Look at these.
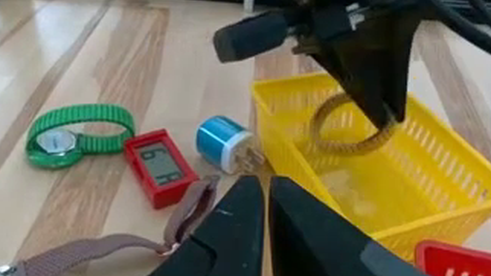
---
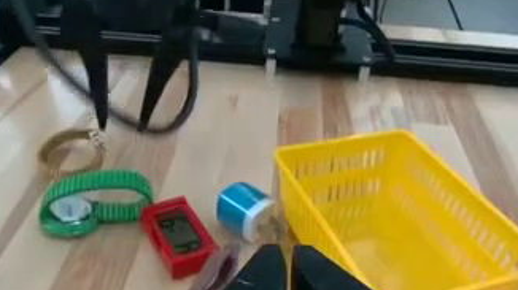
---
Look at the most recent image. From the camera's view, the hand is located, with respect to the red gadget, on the right.
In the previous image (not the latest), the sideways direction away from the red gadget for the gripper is right.
